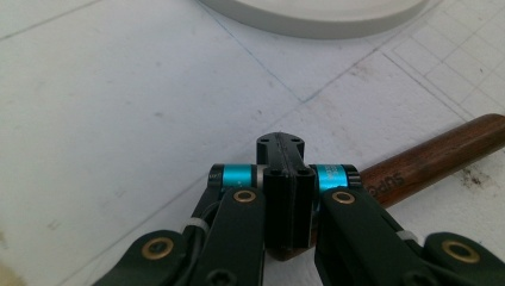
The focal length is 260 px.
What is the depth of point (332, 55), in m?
0.148
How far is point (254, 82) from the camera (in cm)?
13.6
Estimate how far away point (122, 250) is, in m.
0.100
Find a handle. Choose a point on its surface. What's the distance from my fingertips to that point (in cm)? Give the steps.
Where the fingertips would meet: at (276, 157), depth ≈ 11.2 cm
Handle: at (435, 153), depth ≈ 11.5 cm
Forward = object depth - fingertip depth = 11.5 - 11.2 = 0.3 cm
Right of the fingertips ≈ 7.2 cm
Down from the fingertips ≈ -0.1 cm
Straight-line distance = √(forward² + right² + down²) = √(0.3² + 7.2² + (-0.1)²) = 7.2 cm
